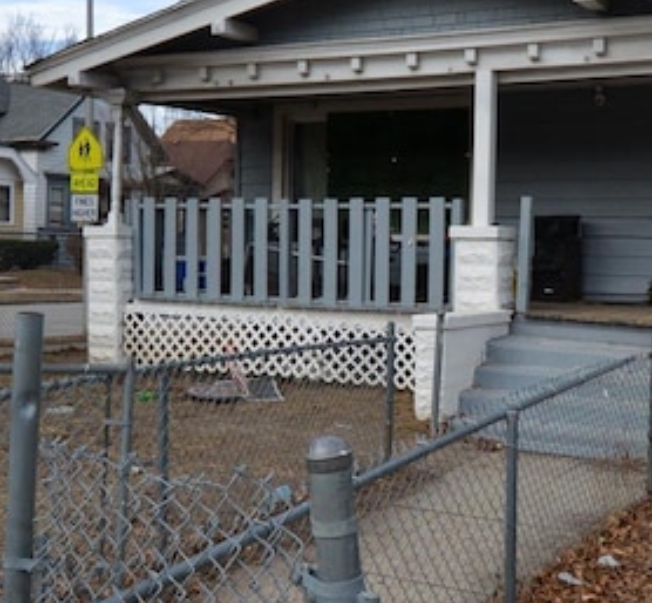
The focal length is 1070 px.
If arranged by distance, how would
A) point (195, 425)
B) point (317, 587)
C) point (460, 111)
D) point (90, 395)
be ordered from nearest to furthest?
point (317, 587) < point (195, 425) < point (90, 395) < point (460, 111)

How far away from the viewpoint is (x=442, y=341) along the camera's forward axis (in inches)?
326

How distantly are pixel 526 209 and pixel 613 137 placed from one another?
245 cm

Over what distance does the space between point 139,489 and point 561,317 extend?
448 centimetres

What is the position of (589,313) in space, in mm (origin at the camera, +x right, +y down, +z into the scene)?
(2357, 108, 9449)

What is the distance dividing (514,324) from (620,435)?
106 inches

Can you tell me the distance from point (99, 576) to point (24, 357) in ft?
9.42

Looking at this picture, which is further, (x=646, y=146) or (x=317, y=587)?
(x=646, y=146)

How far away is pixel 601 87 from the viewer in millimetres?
10573

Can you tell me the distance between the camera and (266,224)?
33.4 feet

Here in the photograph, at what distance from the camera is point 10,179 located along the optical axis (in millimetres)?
38697

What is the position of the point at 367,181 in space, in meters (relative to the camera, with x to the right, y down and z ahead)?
(0.48, -1.40, 12.43)

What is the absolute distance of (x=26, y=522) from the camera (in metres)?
2.15

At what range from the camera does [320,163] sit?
12785 mm

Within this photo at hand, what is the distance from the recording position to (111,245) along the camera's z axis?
11.1 meters

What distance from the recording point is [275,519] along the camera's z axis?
2.54 meters

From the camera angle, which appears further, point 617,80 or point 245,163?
point 245,163

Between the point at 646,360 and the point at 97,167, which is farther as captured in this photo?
the point at 97,167

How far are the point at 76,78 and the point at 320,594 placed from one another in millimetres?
10141

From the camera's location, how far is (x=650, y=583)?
4.88 metres

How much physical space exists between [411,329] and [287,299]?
55.2 inches

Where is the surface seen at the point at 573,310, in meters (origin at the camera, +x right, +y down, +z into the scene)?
(2.28, 0.09, 9.74)

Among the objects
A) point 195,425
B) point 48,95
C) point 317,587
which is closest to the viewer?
point 317,587
